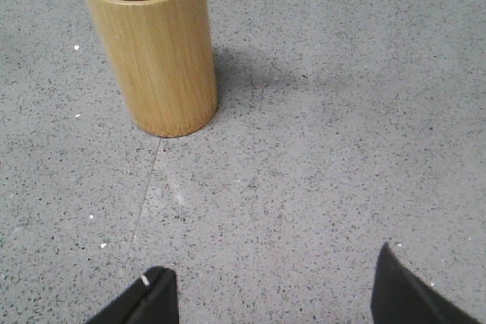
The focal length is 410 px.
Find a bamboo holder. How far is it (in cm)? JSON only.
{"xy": [153, 30], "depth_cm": 26.6}
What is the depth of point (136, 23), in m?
0.26
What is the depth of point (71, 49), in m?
0.42
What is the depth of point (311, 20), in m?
0.45
